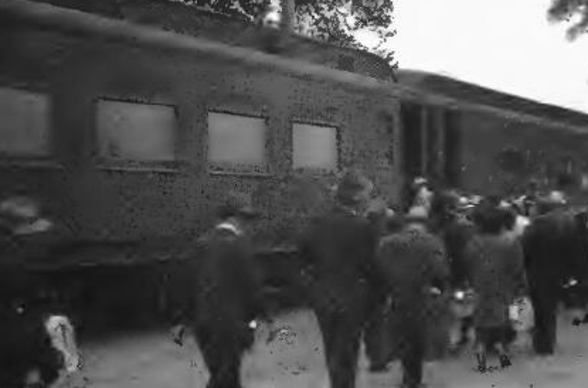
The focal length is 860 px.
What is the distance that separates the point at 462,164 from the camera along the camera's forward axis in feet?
47.5

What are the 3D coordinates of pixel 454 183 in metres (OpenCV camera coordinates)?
(2.72, -0.18, 14.47)

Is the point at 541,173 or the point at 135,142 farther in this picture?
the point at 541,173

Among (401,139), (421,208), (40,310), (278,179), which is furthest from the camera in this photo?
(401,139)

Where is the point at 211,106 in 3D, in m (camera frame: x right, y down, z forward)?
(-0.90, -0.96, 9.58)

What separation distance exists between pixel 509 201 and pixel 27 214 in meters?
8.14

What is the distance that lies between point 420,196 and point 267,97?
99.9 inches

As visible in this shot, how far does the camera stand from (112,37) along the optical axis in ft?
28.0

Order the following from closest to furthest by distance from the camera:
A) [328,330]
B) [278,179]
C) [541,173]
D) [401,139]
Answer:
[328,330], [278,179], [401,139], [541,173]

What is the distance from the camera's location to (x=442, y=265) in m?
7.55

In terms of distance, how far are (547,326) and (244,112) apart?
13.6ft

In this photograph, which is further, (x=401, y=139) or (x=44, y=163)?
(x=401, y=139)

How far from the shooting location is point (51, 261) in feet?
25.5

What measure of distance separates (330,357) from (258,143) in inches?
180

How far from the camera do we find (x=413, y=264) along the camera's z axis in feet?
24.5

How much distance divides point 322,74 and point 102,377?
5094 mm

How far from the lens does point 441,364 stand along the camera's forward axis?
8.54 m

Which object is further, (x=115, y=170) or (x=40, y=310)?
(x=115, y=170)

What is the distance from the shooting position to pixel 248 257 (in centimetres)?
555

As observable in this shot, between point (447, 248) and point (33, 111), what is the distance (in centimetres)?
456

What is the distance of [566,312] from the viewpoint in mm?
11650

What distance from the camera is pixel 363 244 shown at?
603 cm

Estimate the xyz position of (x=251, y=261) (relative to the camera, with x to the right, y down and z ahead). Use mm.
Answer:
(-275, 436, 5583)
